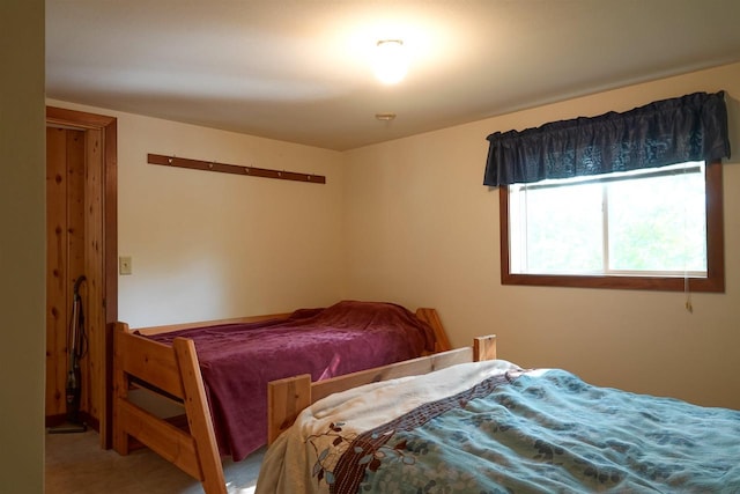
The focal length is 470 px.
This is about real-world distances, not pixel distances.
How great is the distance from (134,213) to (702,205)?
3.41 metres

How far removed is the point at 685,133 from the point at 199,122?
3023mm

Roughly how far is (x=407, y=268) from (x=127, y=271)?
2.07 metres

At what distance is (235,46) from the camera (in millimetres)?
2137

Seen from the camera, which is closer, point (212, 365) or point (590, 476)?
point (590, 476)

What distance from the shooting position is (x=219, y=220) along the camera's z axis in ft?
11.7

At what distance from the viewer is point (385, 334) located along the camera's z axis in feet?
10.9

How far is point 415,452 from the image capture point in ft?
4.34

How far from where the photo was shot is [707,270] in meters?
2.44

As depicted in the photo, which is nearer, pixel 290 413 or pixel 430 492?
pixel 430 492

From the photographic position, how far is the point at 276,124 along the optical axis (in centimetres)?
344

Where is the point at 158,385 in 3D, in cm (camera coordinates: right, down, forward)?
(-114, 75, 253)

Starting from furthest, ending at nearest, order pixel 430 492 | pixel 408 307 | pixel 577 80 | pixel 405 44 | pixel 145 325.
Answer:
pixel 408 307 > pixel 145 325 > pixel 577 80 > pixel 405 44 > pixel 430 492

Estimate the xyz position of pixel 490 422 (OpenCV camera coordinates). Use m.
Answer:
(0.40, 0.57, 1.53)

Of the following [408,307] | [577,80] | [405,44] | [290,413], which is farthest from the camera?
[408,307]

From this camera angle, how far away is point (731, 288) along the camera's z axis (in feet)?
7.79

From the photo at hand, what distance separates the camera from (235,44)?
211 centimetres

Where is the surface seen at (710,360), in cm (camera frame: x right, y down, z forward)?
(177, 59, 243)

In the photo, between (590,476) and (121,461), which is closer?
(590,476)

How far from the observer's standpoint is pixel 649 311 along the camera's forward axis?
262 centimetres

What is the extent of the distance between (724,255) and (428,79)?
1776 millimetres

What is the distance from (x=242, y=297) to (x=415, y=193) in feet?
5.29

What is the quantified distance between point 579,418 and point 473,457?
1.82ft
